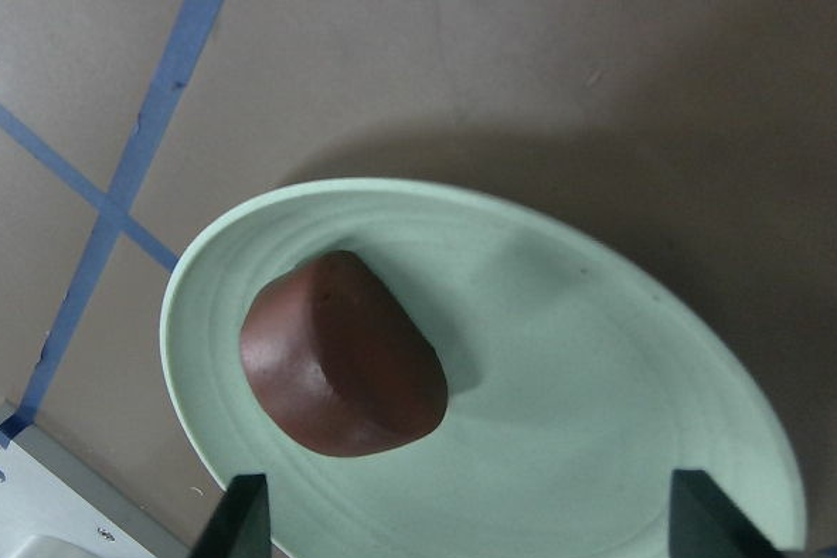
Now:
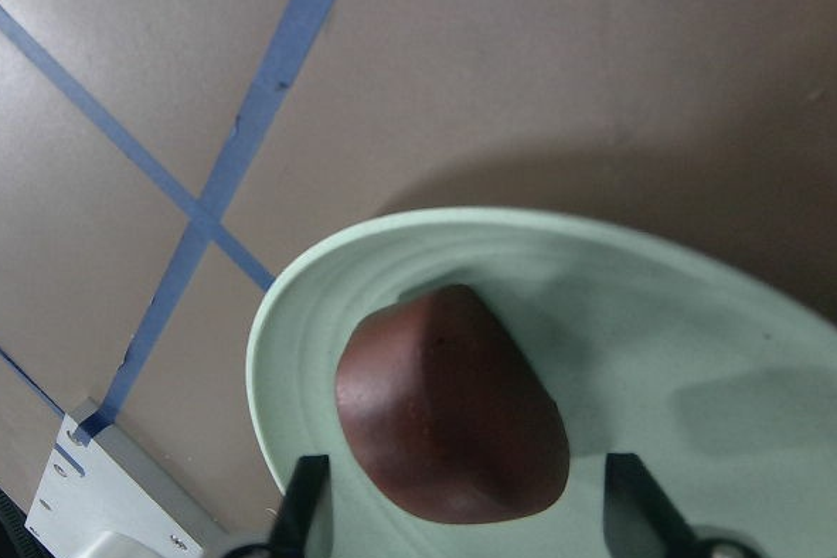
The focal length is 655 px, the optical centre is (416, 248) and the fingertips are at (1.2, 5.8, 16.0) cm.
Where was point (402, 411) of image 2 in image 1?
[297, 357]
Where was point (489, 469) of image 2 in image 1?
[376, 401]
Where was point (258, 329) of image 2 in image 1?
[168, 305]
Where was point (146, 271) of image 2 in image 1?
[59, 266]
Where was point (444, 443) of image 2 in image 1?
[337, 384]
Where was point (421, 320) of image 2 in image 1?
[310, 281]
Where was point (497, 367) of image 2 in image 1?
[378, 317]
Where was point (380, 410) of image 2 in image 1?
[278, 358]
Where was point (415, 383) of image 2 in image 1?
[307, 332]
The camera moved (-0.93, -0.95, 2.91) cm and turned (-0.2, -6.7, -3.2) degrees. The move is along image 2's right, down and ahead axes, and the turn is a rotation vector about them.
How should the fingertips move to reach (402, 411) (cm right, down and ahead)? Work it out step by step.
In image 1: (297, 357)
Lens distortion: small
With the camera's turn undone = (297, 357) rotated by (0.2, 6.7, 3.2) degrees = (369, 348)
Parallax in y = 348 − 411 = -63 px
Pixels from centre = 348 − 248 = 100 px
Depth = (focal length × move down − pixels from centre × move ahead) / parallax = (655 × (-0.95) − 100 × 2.91) / (-63) = (-622.25 − 291) / (-63) = -913.25 / (-63) = 14.5 cm
Right of the camera = (x − centre x) × depth / focal length = (402 − 416) × 14.5 / 655 = -0.3 cm
Down from the camera = (y − centre y) × depth / focal length = (411 − 248) × 14.5 / 655 = 3.6 cm
From the fingertips = (right, down, depth) − fingertips = (-0.3, 3.6, 14.5) − (1.2, 5.8, 16.0) = (-1.5, -2.2, -1.5) cm
Would the fingertips close on that exact spot? no
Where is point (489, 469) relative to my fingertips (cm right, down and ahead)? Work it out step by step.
In image 1: (376, 401)
Lens distortion: small
With the camera's turn undone = (376, 401) rotated by (0.2, 6.7, 3.2) degrees = (444, 398)
Parallax in y = 398 − 469 = -71 px
Pixels from centre = 398 − 248 = 150 px
Depth = (focal length × move down − pixels from centre × move ahead) / parallax = (655 × (-0.95) − 150 × 2.91) / (-71) = (-622.25 − 436.5) / (-71) = -1058.75 / (-71) = 14.9 cm
Right of the camera = (x − centre x) × depth / focal length = (489 − 416) × 14.9 / 655 = 1.7 cm
Down from the camera = (y − centre y) × depth / focal length = (469 − 248) × 14.9 / 655 = 5.0 cm
From the fingertips = (right, down, depth) − fingertips = (1.7, 5.0, 14.9) − (1.2, 5.8, 16.0) = (0.5, -0.8, -1.1) cm
Would the fingertips close on that exact spot? yes
